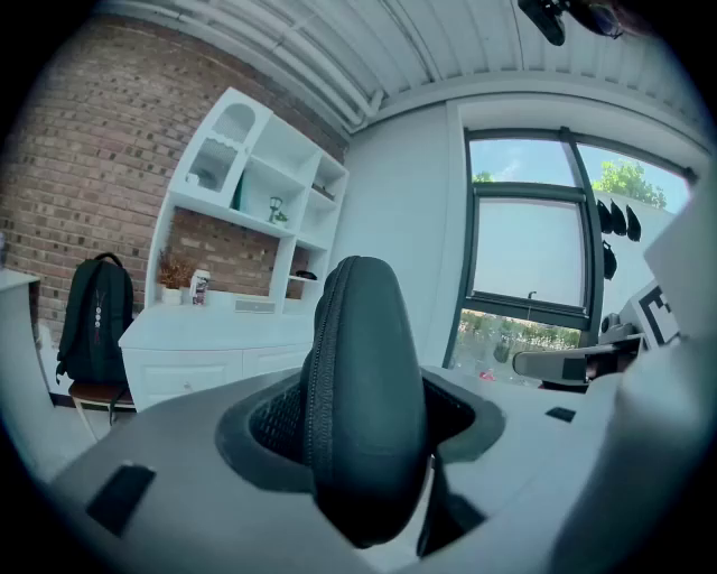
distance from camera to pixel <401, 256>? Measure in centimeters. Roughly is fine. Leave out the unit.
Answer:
105
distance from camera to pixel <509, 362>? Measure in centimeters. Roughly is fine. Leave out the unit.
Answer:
82
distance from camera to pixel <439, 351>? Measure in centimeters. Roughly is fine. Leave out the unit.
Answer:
84
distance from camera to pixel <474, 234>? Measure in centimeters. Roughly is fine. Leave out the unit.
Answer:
102
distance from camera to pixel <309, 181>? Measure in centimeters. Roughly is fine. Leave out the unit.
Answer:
97
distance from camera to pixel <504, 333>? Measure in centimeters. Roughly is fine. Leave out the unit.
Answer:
86
